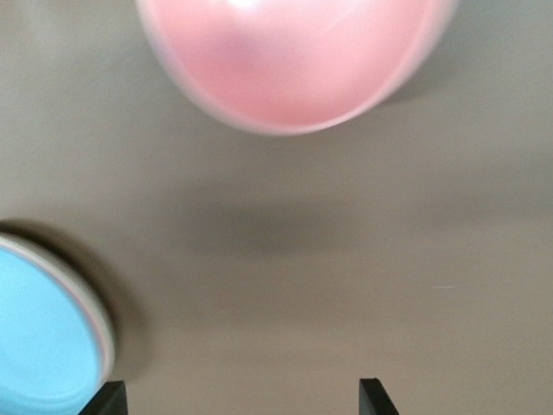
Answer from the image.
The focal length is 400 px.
The pink bowl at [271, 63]: how do the jaws need to move on all three axes to get there? A rough figure will do.
Right 12 mm / up 154 mm / forward 82 mm.

